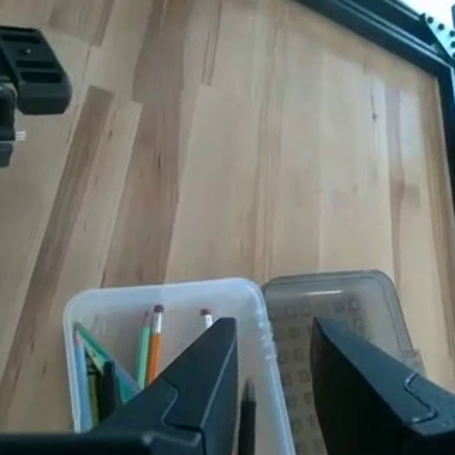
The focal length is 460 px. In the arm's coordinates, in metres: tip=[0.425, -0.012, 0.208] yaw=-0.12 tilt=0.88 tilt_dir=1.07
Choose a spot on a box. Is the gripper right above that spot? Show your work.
Box: pixel (93, 324)
Going straight down, the gripper lands at: (106, 415)
Error right in the picture ≈ -0.016 m
Error up in the picture ≈ 0.054 m
Picture right, in the arm's axes = (cos(yaw), sin(yaw)) = (cos(-0.12), sin(-0.12)) = (0.993, -0.120)
Picture up, in the arm's axes = (-sin(yaw), cos(yaw)) = (0.120, 0.993)
Move = error right × picture right + error up × picture up = -0.016 × (0.993, -0.120) + 0.054 × (0.120, 0.993) = (-0.009, 0.056) m
New position = tip + move = (0.425, -0.012) + (-0.009, 0.056) = (0.416, 0.044) m
Length of the move = √((-0.009)² + 0.056²) = 0.057 m
Lined up (within 0.02 m)? 0.057 ≥ 0.02, so no
